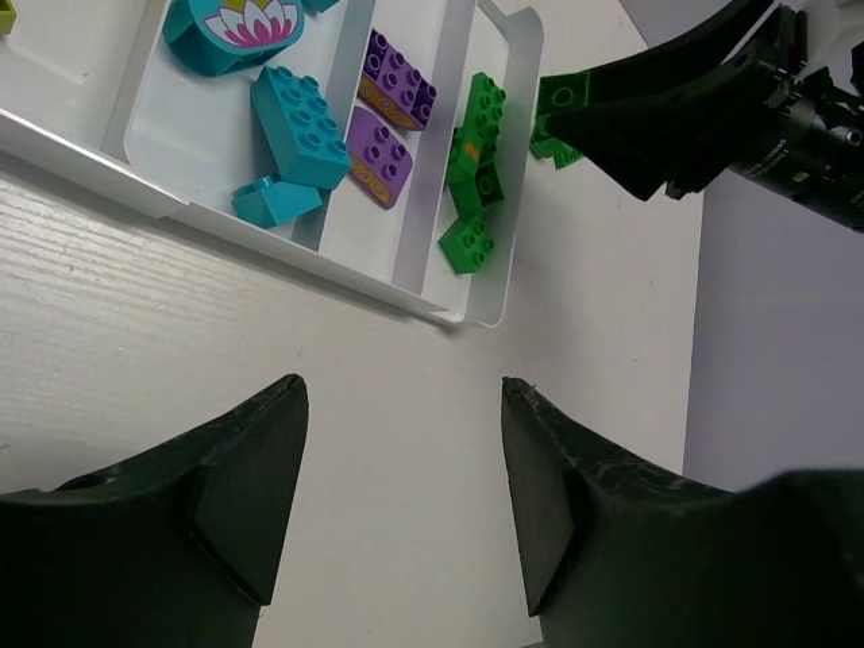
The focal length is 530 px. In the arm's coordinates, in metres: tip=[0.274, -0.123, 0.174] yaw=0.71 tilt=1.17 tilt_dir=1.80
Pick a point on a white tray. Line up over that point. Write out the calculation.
White tray: at (100, 108)
Spot straight below the gripper: (171, 377)
Gap right in the image ≈ -0.038 m
Gap up in the image ≈ 0.121 m
Image right, in the arm's axes = (cos(yaw), sin(yaw)) = (cos(0.71), sin(0.71)) = (0.758, 0.652)
Image up, in the arm's axes = (-sin(yaw), cos(yaw)) = (-0.652, 0.758)
Move = gap right × image right + gap up × image up = -0.038 × (0.758, 0.652) + 0.121 × (-0.652, 0.758) = (-0.108, 0.067) m
Target = tip + move = (0.274, -0.123) + (-0.108, 0.067) = (0.166, -0.056) m
Distance to move = √((-0.108)² + 0.067²) = 0.127 m
Lined up already (within 0.02 m)? 0.127 ≥ 0.02, so no
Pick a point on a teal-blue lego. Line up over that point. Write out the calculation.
Teal-blue lego: at (311, 151)
Spot straight below the gripper: (171, 377)
Gap right in the image ≈ 0.041 m
Gap up in the image ≈ 0.110 m
Image right, in the arm's axes = (cos(yaw), sin(yaw)) = (cos(0.71), sin(0.71)) = (0.758, 0.652)
Image up, in the arm's axes = (-sin(yaw), cos(yaw)) = (-0.652, 0.758)
Move = gap right × image right + gap up × image up = 0.041 × (0.758, 0.652) + 0.110 × (-0.652, 0.758) = (-0.041, 0.110) m
Target = tip + move = (0.274, -0.123) + (-0.041, 0.110) = (0.233, -0.013) m
Distance to move = √((-0.041)² + 0.110²) = 0.117 m
Lined up already (within 0.02 m)? 0.117 ≥ 0.02, so no
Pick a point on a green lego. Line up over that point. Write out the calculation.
Green lego: at (466, 243)
Spot straight below the gripper: (171, 377)
Gap right in the image ≈ 0.190 m
Gap up in the image ≈ 0.094 m
Image right, in the arm's axes = (cos(yaw), sin(yaw)) = (cos(0.71), sin(0.71)) = (0.758, 0.652)
Image up, in the arm's axes = (-sin(yaw), cos(yaw)) = (-0.652, 0.758)
Move = gap right × image right + gap up × image up = 0.190 × (0.758, 0.652) + 0.094 × (-0.652, 0.758) = (0.083, 0.195) m
Target = tip + move = (0.274, -0.123) + (0.083, 0.195) = (0.357, 0.072) m
Distance to move = √(0.083² + 0.195²) = 0.212 m
Lined up already (within 0.02 m)? 0.212 ≥ 0.02, so no
